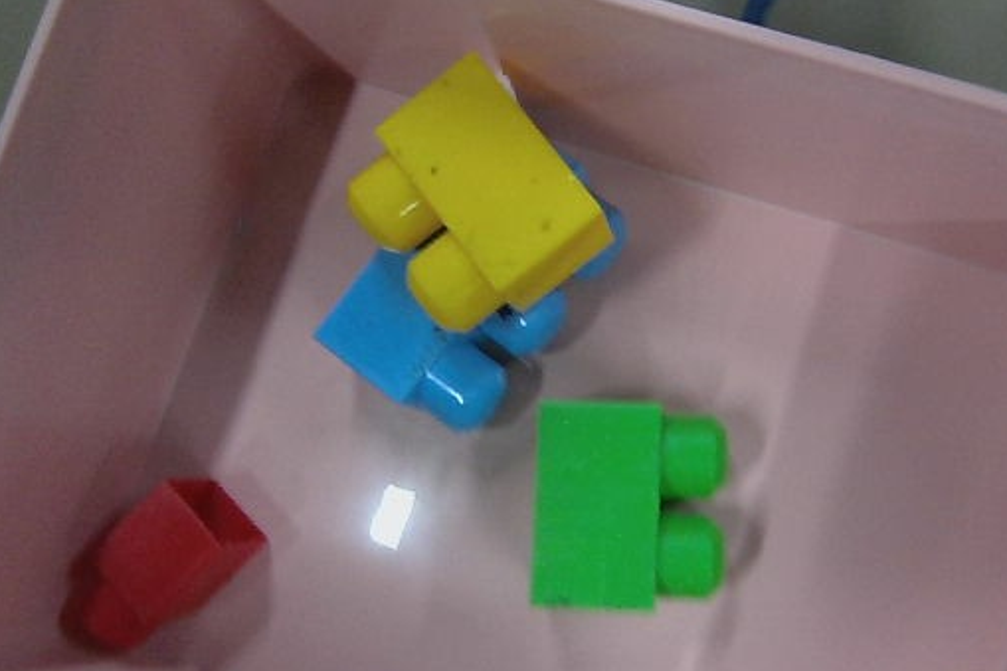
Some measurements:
Is the red block's width under 0.7 in?
Answer: No
So how long's the red block (inches)?
Answer: 2.6 in
How far would I have to move to get from the red block seen at (186,539) to the pink box seen at (938,291) in a straight line (inches)?
Answer: 10.1 in
Depth reading at the pink box seen at (938,291) (inches)?
Answer: 11.8 in
